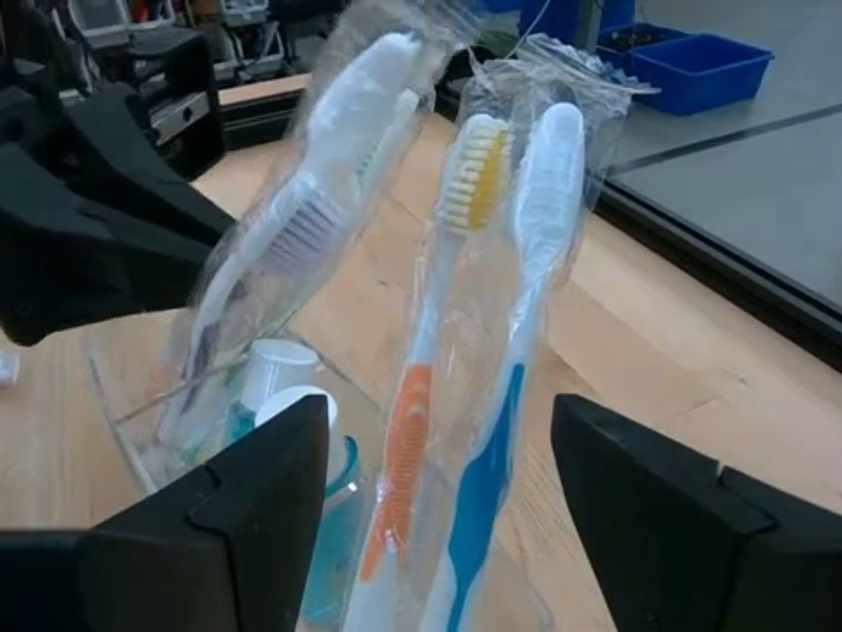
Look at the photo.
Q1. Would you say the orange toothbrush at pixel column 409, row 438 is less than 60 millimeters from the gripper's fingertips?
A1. yes

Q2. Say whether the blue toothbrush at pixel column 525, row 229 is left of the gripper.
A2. no

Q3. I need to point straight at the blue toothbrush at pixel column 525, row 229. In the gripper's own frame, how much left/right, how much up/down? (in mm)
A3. right: 19 millimeters, up: 31 millimeters

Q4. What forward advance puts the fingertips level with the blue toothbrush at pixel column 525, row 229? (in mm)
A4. roughly 22 millimeters

